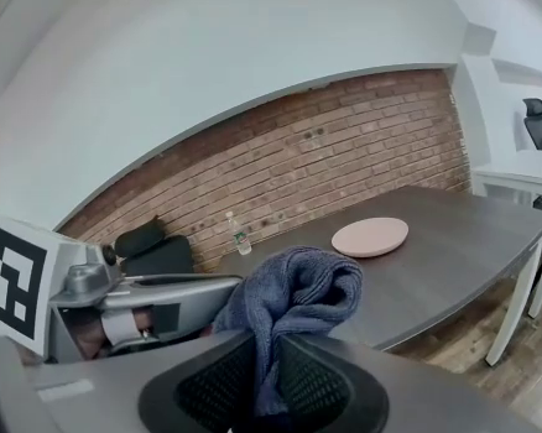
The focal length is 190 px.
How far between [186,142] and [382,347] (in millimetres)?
1142

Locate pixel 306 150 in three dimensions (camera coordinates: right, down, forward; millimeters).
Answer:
(186, -353, 968)

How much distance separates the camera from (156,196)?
0.990 m

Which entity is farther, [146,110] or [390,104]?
[390,104]

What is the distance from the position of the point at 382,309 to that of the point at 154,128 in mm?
1107

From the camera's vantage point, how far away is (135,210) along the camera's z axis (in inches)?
39.43

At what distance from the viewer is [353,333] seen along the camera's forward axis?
29.2 centimetres

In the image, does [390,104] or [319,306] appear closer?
[319,306]

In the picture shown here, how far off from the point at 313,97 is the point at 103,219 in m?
1.495

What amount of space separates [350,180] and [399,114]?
0.526m

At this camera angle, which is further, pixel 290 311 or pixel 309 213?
pixel 309 213

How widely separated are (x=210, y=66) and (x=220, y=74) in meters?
0.072

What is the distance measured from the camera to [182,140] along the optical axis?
0.940 m

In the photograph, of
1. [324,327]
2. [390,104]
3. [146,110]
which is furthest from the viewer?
[390,104]

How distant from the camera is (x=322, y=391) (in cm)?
5.6

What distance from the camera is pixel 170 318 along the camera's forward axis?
9.4 centimetres

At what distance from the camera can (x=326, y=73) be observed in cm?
77.0

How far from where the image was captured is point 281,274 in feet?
0.337

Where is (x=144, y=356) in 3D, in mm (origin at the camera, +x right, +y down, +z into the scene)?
(-52, 56, 54)

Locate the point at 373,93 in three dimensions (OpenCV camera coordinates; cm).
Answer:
(58.2, -72.1, 91.4)

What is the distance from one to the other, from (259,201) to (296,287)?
0.920 metres

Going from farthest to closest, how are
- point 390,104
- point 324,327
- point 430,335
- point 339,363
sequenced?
point 390,104 > point 430,335 > point 324,327 > point 339,363

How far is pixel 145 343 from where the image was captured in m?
0.084
